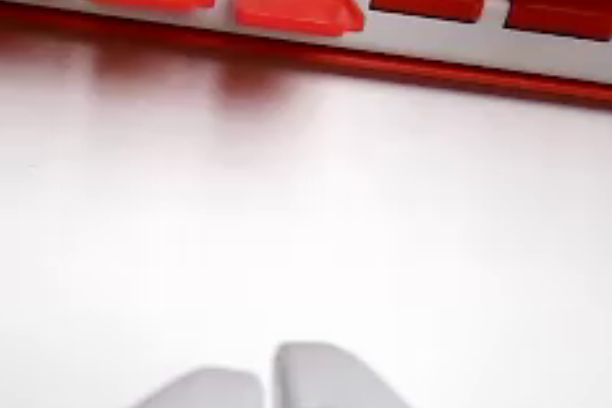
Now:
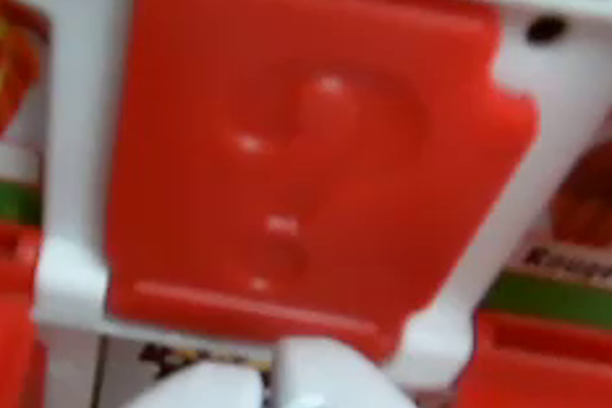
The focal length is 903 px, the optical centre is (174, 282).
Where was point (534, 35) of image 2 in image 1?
out of view
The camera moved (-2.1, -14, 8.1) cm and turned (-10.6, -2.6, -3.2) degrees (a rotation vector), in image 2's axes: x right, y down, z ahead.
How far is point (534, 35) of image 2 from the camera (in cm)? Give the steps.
Match in image 1: out of view, so can't triangulate
Depth ~ 5.6 cm
